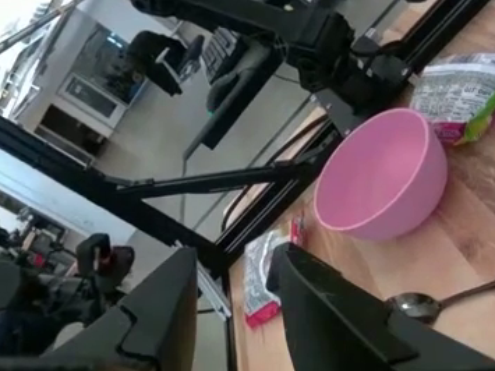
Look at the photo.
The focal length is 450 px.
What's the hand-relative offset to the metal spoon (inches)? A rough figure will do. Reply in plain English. Using the gripper's own axes, the move from the fingertips to the metal spoon is 7 in right, 7 in down and 10 in forward.
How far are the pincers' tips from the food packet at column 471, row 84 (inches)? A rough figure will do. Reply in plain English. The food packet at column 471, row 84 sits 17 in from the gripper's fingertips.
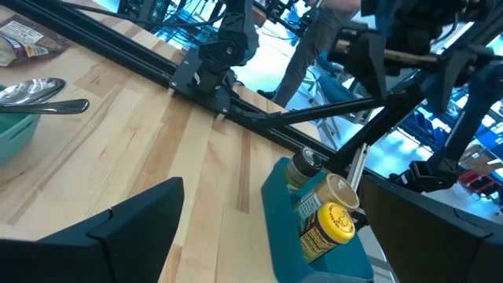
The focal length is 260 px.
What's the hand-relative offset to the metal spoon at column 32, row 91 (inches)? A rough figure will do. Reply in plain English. Using the gripper's own axes, the move from the fingertips to the metal spoon at column 32, row 91 is 9 in left, 1 in up and 6 in forward.
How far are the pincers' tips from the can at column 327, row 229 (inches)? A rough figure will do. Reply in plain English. The can at column 327, row 229 sits 9 in from the gripper's fingertips.
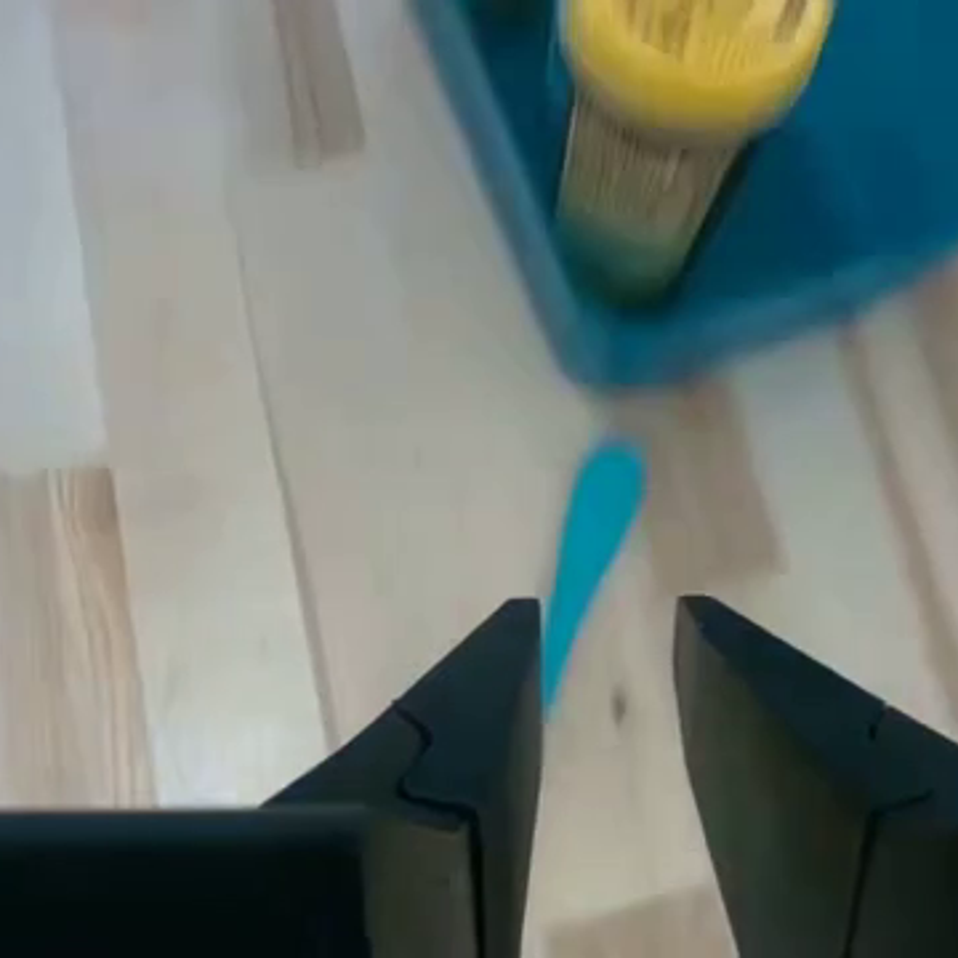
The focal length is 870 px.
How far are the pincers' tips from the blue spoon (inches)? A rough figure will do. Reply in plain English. The blue spoon sits 5 in from the gripper's fingertips.
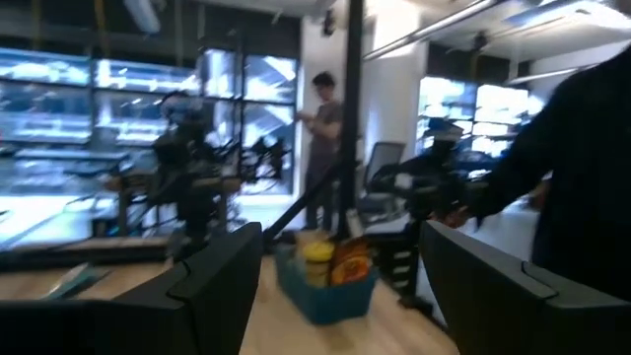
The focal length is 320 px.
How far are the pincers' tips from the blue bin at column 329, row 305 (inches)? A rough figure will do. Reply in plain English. The blue bin sits 16 in from the gripper's fingertips.
